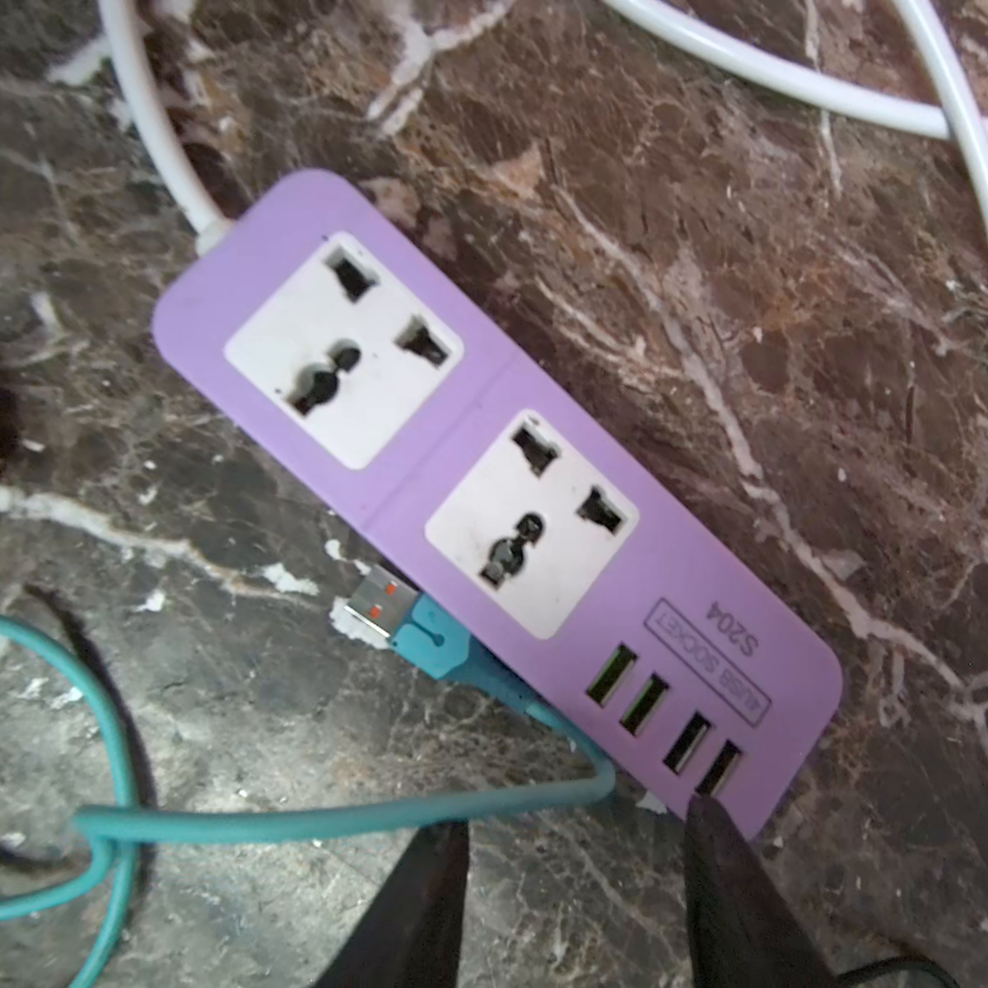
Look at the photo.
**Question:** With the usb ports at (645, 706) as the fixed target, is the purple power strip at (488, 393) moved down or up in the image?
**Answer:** down

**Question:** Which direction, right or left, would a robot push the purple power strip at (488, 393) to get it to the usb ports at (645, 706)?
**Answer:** right

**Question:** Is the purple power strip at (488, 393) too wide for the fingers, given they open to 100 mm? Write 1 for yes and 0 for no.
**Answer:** 0

